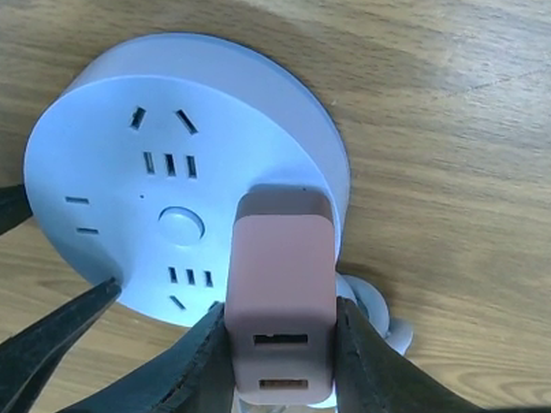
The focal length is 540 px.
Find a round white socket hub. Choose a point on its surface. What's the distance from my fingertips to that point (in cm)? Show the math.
Where the fingertips would meet: pixel (286, 313), depth: about 14.9 cm
Round white socket hub: pixel (145, 156), depth: about 15.2 cm
Ahead = object depth - fingertip depth = 15.2 - 14.9 = 0.3 cm
Right of the fingertips: about -4.0 cm
Down from the fingertips: about -4.4 cm
Straight-line distance = sqrt(ahead^2 + right^2 + down^2) = sqrt(0.3^2 + (-4.0)^2 + (-4.4)^2) = 6.0 cm
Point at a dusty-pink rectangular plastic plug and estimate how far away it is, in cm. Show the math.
Pixel: (282, 260)
Opposite edges: (280, 188), (280, 404)
Apparent span = 404 - 188 = 216 px
Actual span: about 5.7 cm
Depth = focal length * actual span / apparent span = 540 * 5.7 / 216 = 14.2 cm
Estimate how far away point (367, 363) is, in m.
0.098
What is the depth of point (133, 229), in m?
0.170
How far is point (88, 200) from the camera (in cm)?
16.6
